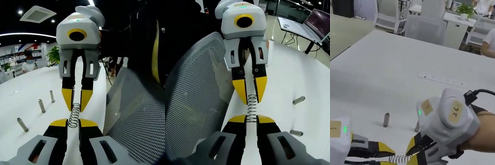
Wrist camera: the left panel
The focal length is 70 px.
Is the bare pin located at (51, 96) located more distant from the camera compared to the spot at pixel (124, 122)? Yes
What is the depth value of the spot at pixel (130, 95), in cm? Approximately 18.5 centimeters
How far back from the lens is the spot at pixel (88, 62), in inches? Approximately 5.4 inches
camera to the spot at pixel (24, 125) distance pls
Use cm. Approximately 13.4 centimeters
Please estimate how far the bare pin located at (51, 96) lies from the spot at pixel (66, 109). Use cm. Approximately 8.7 centimeters
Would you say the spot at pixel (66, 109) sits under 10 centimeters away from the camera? No
